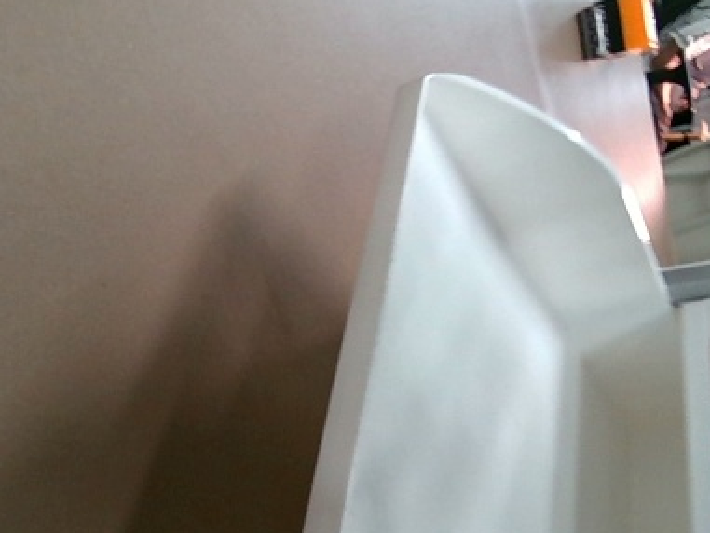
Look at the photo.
By how much does the camera's distance to point (584, 496) exceed its distance to point (116, 159), in inches? Return JSON.
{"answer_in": 4.4}
If I'm looking through this camera, how far away is point (32, 123), in inches? Return JSON.
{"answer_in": 8.8}
What's the z-distance of point (476, 319) from the camera, in inches? Return JSON.
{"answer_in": 11.7}
how much behind point (205, 410) is point (556, 287)
I need it in inches. Return JSON.
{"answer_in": 3.6}
Checking: how far is point (491, 19) from my camera right now, in inches? Return JSON.
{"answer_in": 24.6}
What's the spatial distance between point (584, 496) and point (116, 159), in inches? Return JSON.
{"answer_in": 10.8}
Distance between point (491, 19) and point (32, 123) please
I need it in inches. Return JSON.
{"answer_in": 19.1}
